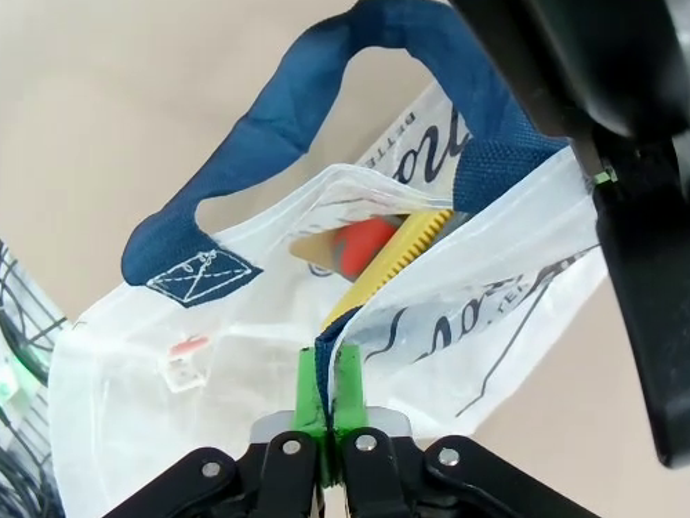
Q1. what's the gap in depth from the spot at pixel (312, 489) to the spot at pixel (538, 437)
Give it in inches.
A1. 11.4

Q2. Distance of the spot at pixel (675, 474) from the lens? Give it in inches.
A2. 14.6

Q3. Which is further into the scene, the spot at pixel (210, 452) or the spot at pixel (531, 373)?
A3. spot at pixel (531, 373)

